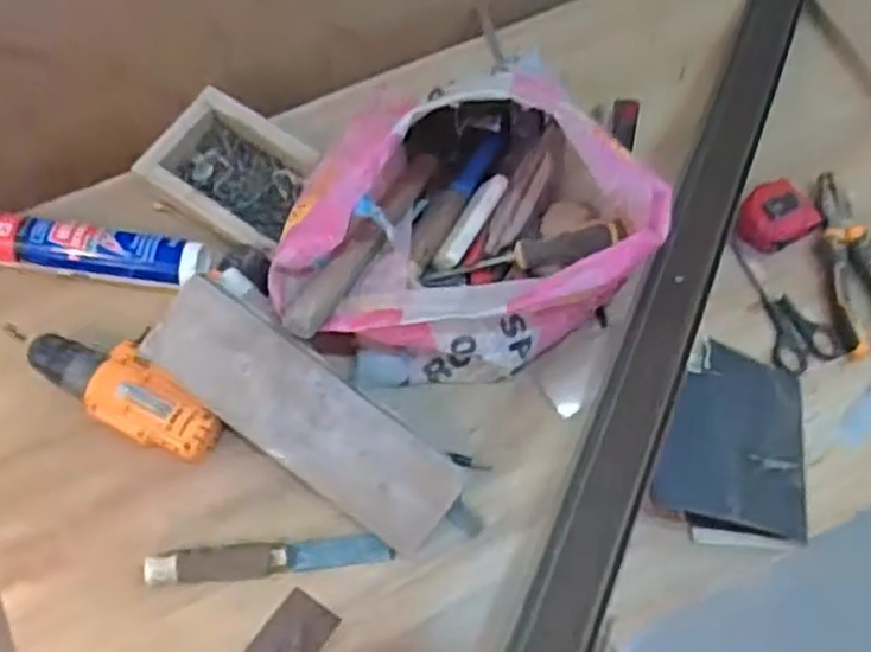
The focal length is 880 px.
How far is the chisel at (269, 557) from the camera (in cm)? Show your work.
Endpoints: (142, 570), (389, 548)
Actual size ≈ 21.0 cm
Size in pixels = √((389 - 142)² + (570 - 548)²) = 248 px
Depth = focal length × actual size / size in pixels = 880 × 21.0 / 248 = 74.5 cm
